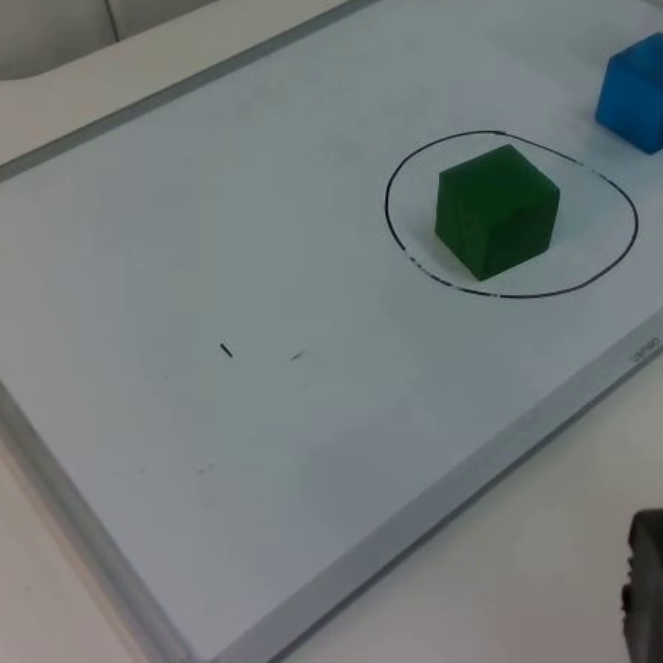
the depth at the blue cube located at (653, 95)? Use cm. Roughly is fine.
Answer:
approximately 58 centimetres
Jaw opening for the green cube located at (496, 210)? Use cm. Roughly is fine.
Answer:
approximately 7 centimetres
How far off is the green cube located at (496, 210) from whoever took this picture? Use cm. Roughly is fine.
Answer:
approximately 49 centimetres
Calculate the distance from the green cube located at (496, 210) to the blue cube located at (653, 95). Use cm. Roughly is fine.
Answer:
approximately 17 centimetres
